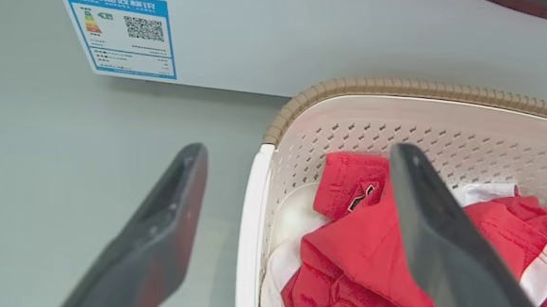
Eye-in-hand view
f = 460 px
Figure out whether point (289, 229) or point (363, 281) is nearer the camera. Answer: point (363, 281)
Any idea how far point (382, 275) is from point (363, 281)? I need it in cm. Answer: 1.2 centimetres
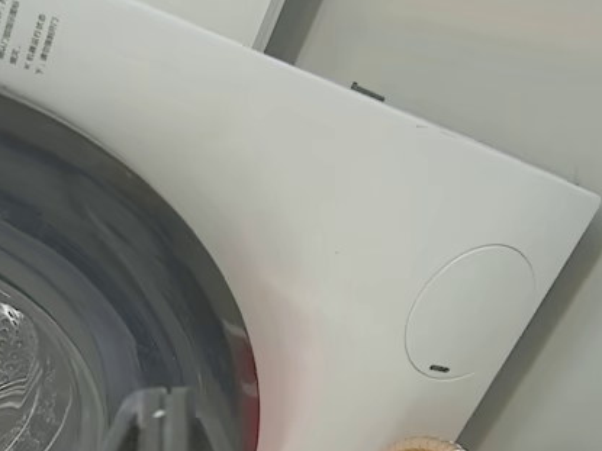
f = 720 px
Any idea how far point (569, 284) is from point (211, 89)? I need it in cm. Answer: 33.3 centimetres
